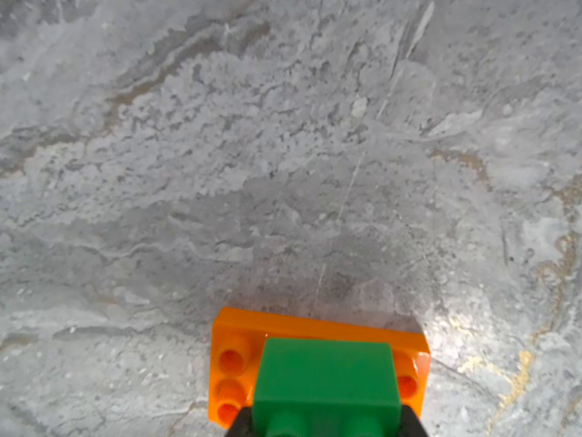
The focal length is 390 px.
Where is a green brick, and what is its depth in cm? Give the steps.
Location: (328, 395)
Opposite edges: (254, 427), (395, 435)
Span in pixels = √((395 − 254)² + (435 − 427)²) = 141 px
Real span ≈ 3.0 cm
Depth = focal length × real span ÷ span in pixels = 390 × 3.0 ÷ 141 = 8.3 cm
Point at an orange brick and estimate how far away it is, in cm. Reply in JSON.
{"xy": [242, 329], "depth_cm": 11.2}
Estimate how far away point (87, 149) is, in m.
0.114
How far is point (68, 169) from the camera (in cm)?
11.6
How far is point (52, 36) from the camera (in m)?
0.109
